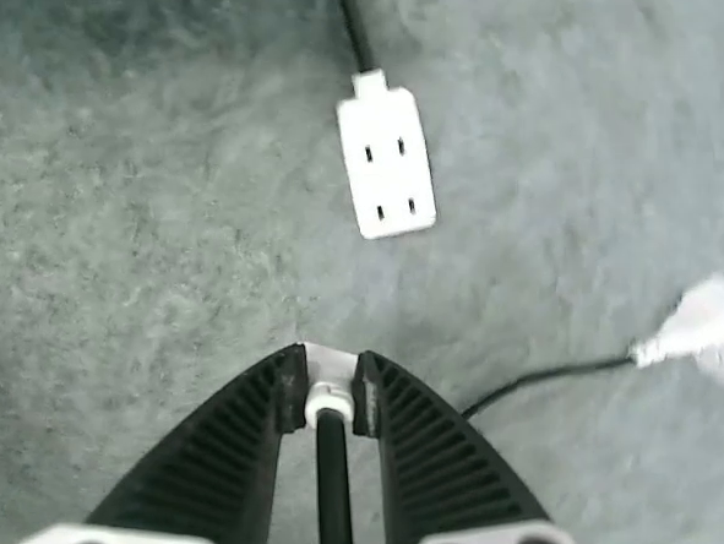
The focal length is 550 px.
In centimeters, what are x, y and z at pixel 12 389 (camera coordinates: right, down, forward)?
(-13.7, 4.6, 21.9)

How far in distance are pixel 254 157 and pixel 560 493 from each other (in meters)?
0.236

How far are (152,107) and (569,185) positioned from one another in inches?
6.62

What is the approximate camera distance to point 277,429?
110mm

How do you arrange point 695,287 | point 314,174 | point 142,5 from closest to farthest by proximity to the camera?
point 142,5 → point 314,174 → point 695,287

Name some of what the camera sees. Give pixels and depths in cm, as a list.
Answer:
- plug [325,401]: 11.7 cm

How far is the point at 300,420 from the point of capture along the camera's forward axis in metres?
0.118

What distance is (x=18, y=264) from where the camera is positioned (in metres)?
0.204

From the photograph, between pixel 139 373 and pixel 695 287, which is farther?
pixel 695 287

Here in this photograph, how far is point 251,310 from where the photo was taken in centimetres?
22.7

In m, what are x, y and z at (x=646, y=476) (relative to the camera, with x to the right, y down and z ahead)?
(0.158, 0.113, 0.305)

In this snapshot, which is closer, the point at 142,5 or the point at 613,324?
the point at 142,5

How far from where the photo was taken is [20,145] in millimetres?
192

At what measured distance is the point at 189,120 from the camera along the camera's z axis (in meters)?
0.199

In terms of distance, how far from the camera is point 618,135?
0.233 m

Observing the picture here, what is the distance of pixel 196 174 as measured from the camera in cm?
20.6

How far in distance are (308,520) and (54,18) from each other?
0.233 metres

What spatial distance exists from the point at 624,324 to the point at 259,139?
191 millimetres
